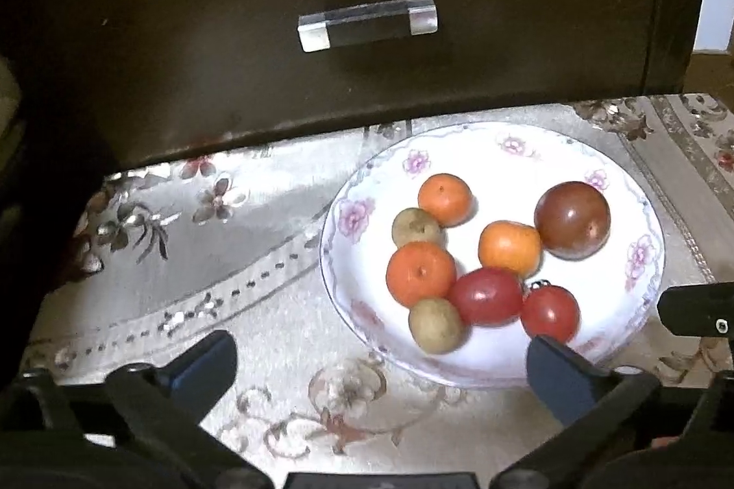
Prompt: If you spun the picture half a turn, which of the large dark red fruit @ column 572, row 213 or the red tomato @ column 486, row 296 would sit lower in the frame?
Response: the large dark red fruit

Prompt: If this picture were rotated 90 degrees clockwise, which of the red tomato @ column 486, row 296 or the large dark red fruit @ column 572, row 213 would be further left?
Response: the red tomato

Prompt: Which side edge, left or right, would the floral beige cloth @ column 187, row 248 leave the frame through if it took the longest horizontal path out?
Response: right

